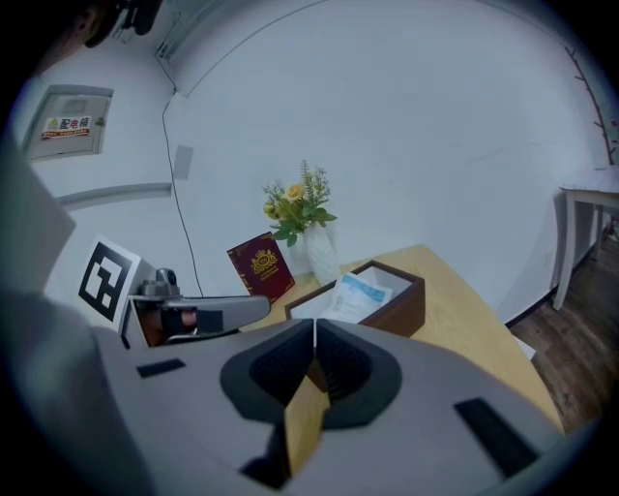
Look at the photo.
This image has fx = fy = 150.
> Looking at this photo, what's the depth of point (218, 196)? [cm] Answer in a sentence.
Point (218, 196) sits about 63.7 centimeters away.
> Give the 3D distance separating the packet located at (358, 294) and the box located at (406, 305). [cm] Tell me briefly.
Around 8.5 centimeters, point to point.
> Can you tell how far the box located at (406, 305) is from the camera? [cm] Answer in a sentence.
I'd say 17.1 centimeters.
> Camera-to-point (446, 270) range? [cm] Tell me briefly.
27.9 centimeters.
> What's farther from the viewpoint: the packet located at (358, 294) or point (316, 207)? Tell me briefly.
Point (316, 207), I'd say.
> How far does point (397, 249) lie from the point of view of this shot? [cm] Tell me briefly.
Looks like 47.9 centimeters.
> Point (218, 189) — depth? [cm] Answer in a sentence.
It's roughly 62.6 centimeters from the lens.
